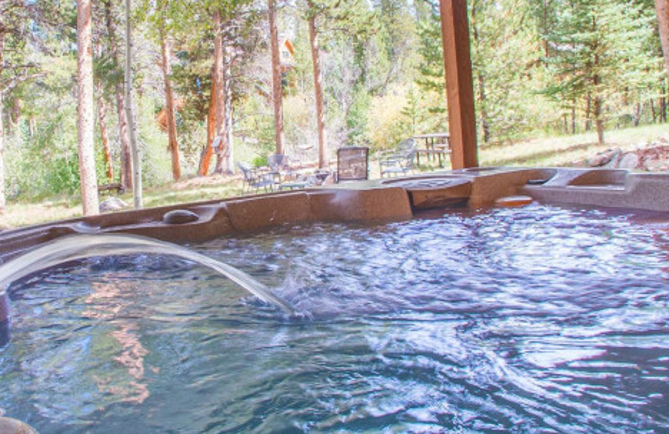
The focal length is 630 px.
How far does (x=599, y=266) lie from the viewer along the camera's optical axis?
8.14ft

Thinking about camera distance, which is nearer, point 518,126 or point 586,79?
point 586,79

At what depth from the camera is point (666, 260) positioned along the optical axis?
242cm

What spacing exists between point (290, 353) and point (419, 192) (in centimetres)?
242

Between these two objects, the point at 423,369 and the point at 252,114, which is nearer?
the point at 423,369

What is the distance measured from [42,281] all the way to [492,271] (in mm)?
2205

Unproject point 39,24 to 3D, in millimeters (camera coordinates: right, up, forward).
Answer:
(-4804, 3157, 11241)

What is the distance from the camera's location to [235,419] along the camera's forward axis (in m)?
1.52

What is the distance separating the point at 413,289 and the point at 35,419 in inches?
54.8

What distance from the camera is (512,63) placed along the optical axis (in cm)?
1475

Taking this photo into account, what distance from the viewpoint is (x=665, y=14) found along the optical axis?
6859mm

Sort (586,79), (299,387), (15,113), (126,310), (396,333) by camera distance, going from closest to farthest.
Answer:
(299,387), (396,333), (126,310), (586,79), (15,113)

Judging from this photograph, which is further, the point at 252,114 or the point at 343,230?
the point at 252,114

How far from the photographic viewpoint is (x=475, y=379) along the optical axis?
1.58 metres

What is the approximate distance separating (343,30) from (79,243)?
11807mm

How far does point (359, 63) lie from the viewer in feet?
66.3

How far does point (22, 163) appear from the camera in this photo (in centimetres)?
1310

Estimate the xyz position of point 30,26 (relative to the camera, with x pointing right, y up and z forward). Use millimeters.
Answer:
(-4945, 3133, 11258)

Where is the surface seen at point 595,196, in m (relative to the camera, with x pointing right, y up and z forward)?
(1.65, 0.13, 3.78)

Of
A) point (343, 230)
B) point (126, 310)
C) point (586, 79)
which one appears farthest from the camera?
point (586, 79)

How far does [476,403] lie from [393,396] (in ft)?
0.71

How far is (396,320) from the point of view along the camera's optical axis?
7.08 feet

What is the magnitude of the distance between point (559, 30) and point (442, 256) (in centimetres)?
1035
